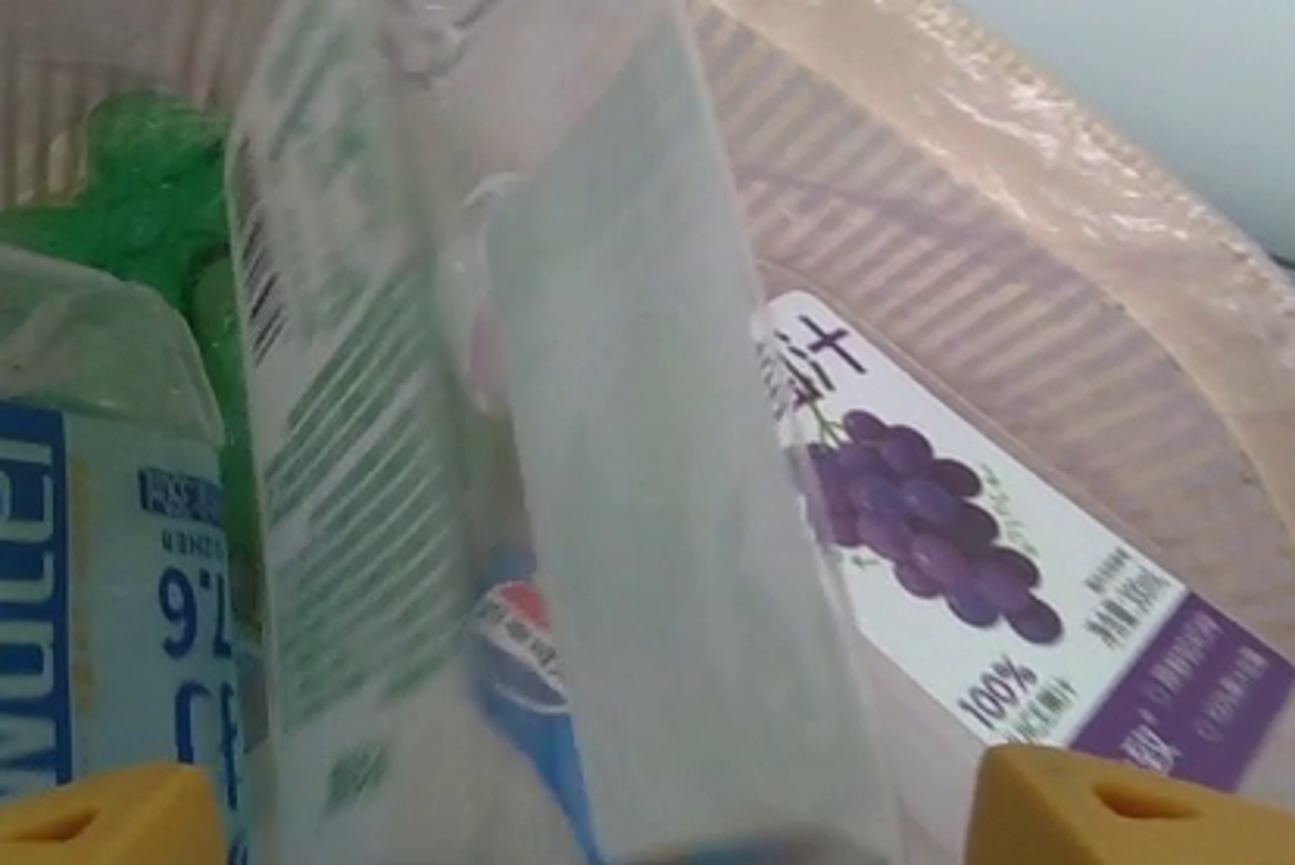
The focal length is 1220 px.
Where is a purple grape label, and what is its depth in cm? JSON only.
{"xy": [1206, 685], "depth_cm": 16.3}
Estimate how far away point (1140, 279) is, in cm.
19.0
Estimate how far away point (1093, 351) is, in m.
0.203
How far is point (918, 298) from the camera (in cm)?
21.0
